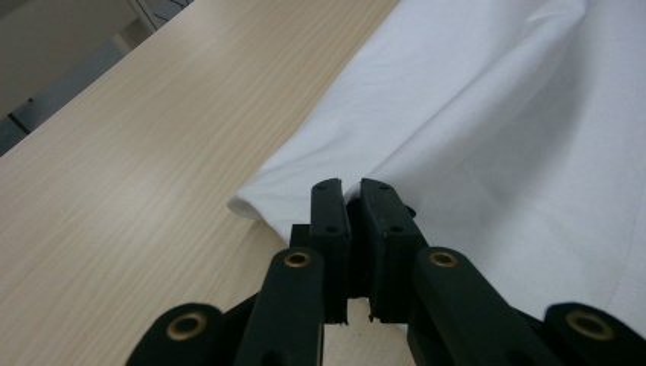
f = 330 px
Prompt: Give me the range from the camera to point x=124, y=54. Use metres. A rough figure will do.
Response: around 1.73 metres

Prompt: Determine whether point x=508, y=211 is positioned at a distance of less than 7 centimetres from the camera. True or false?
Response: false

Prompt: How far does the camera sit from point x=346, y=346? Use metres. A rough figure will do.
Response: around 0.16 metres

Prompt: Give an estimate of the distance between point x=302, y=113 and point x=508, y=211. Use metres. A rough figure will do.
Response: around 0.16 metres

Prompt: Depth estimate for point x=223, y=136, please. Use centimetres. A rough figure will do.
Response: around 27 centimetres

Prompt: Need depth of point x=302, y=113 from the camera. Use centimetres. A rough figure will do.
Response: around 26 centimetres

